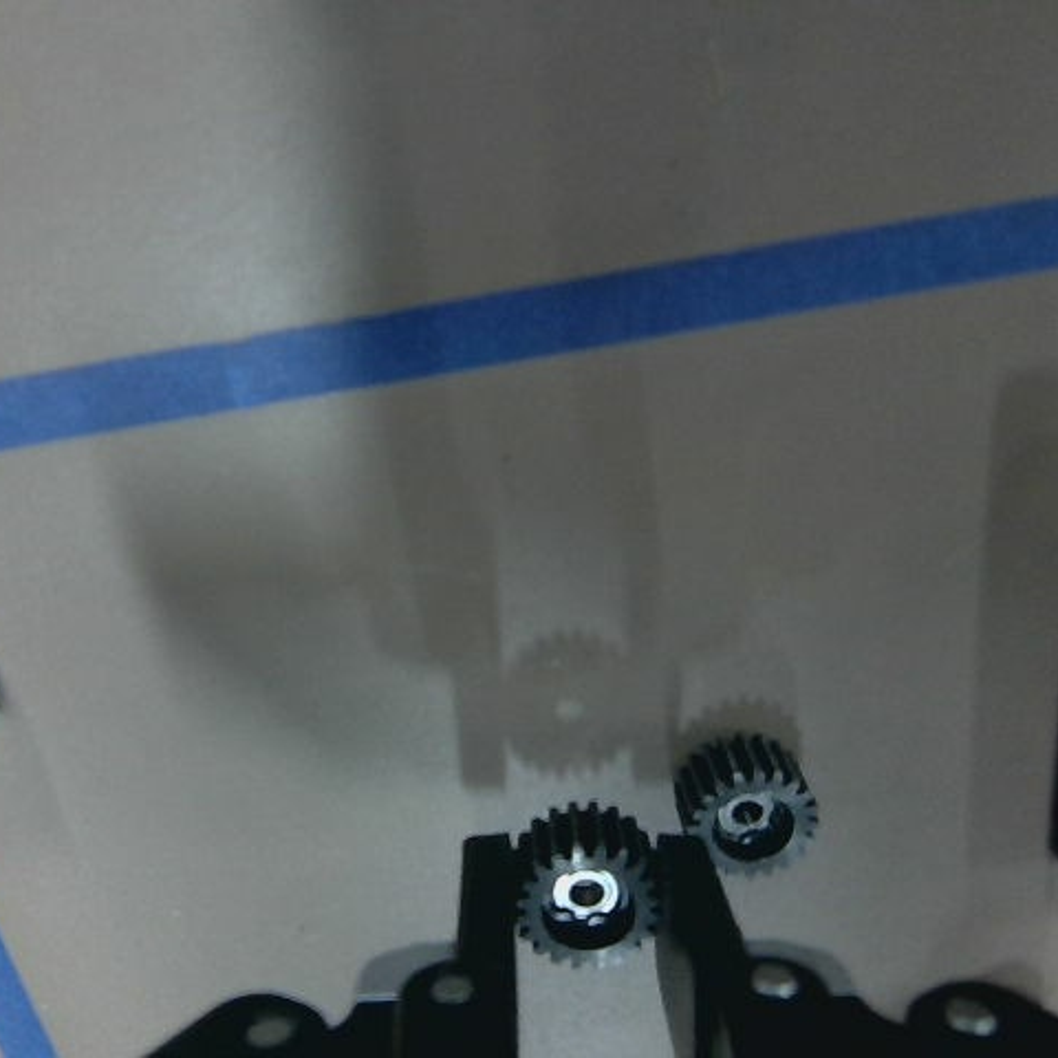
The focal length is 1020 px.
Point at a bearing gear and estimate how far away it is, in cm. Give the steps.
Position in the image: (746, 799)
Edge pixels: (715, 744), (776, 866)
Size in the image = sqrt((776 - 715)**2 + (866 - 744)**2) = 136 px
Physical size ~ 2.2 cm
Depth = focal length * physical size / size in the image = 1020 * 2.2 / 136 = 16.5 cm
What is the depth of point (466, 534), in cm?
15.3
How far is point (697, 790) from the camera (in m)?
0.164
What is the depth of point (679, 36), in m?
0.129
